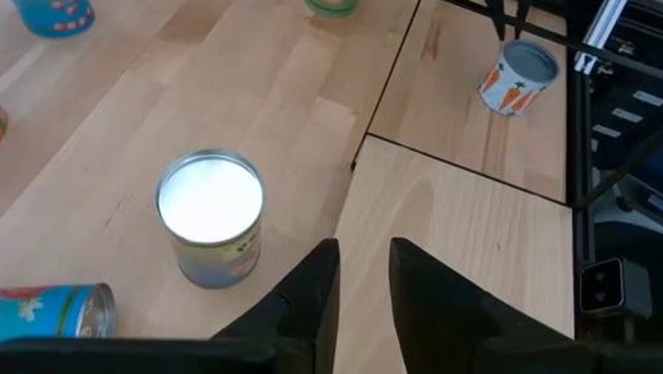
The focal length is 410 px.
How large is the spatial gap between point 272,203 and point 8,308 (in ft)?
0.66

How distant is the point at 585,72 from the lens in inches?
21.50

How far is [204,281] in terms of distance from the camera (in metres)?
0.31

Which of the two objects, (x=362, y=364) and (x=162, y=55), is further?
(x=162, y=55)

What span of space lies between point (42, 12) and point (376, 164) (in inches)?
13.89

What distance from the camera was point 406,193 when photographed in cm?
34.9

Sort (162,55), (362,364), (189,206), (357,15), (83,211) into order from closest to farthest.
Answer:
1. (189,206)
2. (362,364)
3. (83,211)
4. (162,55)
5. (357,15)

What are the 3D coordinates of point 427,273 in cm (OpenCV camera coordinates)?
(1.9, 1.7, 8.3)

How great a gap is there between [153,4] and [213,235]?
0.35 m

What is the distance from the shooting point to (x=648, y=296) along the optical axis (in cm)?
32.9

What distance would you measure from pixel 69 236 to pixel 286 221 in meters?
0.17

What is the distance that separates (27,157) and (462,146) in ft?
1.36

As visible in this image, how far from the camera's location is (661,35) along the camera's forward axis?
0.59 metres

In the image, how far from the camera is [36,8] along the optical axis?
38.2 centimetres

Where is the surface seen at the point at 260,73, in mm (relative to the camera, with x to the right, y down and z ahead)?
(-77, -123, 443)

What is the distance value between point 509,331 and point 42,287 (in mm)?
287

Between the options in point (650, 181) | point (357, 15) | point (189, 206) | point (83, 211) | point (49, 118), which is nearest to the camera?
point (189, 206)

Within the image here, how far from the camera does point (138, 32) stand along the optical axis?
44.0cm

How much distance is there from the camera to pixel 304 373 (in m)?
0.05

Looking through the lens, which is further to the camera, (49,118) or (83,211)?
(49,118)

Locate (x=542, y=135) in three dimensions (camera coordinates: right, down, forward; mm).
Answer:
(243, -59, 478)

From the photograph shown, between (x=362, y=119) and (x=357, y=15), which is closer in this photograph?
(x=362, y=119)

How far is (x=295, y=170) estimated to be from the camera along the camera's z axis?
392 millimetres
